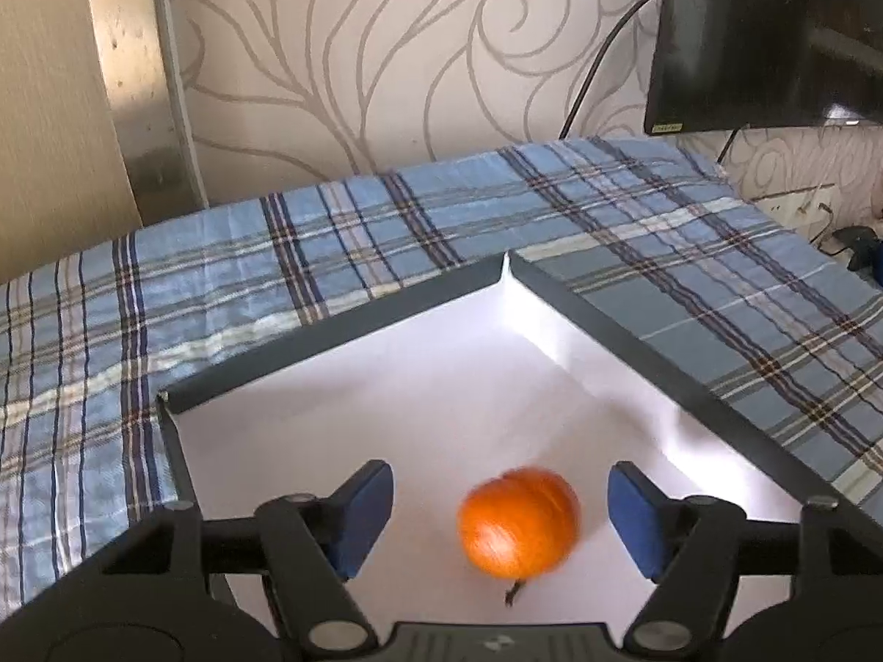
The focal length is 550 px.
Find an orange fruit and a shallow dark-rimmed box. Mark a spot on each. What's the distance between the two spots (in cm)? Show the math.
Orange fruit: pixel (520, 523), depth: about 15.9 cm
Shallow dark-rimmed box: pixel (327, 340), depth: about 22.4 cm
Gap in the image plane: about 9.7 cm
Depth gap = 22.4 - 15.9 = 6.5 cm
Straight-line distance = sqrt(gap in the image plane^2 + depth gap^2) = sqrt(9.7^2 + 6.5^2) = 11.7 cm
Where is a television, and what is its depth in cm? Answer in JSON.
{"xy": [812, 2], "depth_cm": 52.1}
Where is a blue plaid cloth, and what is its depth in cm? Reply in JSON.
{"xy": [724, 266], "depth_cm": 33.3}
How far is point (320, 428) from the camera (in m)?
0.219
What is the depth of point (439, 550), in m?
0.184
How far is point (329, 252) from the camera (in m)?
0.327
